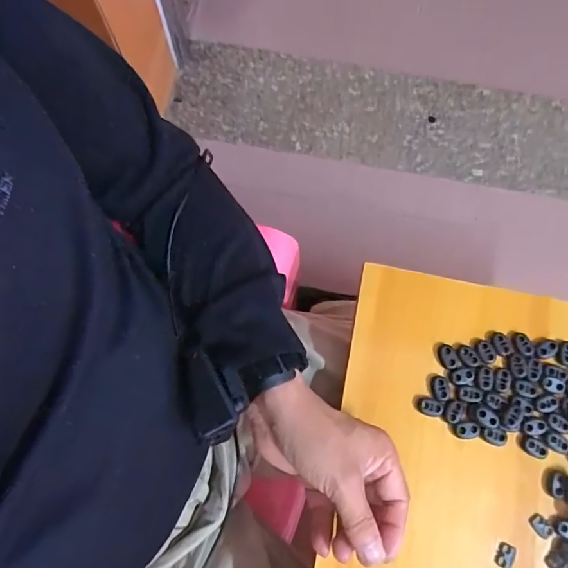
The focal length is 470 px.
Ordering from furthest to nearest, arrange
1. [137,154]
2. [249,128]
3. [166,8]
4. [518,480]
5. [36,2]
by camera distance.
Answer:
[249,128] > [166,8] > [518,480] > [137,154] > [36,2]

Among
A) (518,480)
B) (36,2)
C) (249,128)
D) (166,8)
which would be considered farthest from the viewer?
(249,128)

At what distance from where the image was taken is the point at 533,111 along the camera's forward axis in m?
1.050

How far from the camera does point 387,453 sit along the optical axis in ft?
1.135

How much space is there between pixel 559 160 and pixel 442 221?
0.287 metres

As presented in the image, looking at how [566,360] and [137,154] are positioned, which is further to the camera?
[566,360]

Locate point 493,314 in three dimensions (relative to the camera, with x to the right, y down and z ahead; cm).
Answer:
(18.7, 2.7, 42.0)

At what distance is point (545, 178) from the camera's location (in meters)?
1.035

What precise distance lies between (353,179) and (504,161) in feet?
1.099

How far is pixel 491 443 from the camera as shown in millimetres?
393

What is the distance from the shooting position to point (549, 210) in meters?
0.971

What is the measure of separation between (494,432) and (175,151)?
0.348m

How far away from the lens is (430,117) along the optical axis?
1.011m

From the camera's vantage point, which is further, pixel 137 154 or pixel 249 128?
pixel 249 128

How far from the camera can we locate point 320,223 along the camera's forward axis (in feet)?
3.554

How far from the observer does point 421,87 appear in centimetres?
106.7

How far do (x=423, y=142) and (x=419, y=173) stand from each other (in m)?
0.078

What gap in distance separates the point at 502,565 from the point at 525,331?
0.192m

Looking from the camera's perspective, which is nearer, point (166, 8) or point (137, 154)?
point (137, 154)

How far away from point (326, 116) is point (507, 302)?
72.1 centimetres

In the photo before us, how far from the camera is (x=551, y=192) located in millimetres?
1029

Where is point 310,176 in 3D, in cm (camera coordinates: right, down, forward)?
(5.9, -23.7, 103.0)

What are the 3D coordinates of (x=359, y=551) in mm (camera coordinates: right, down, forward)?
(51, 182, 319)
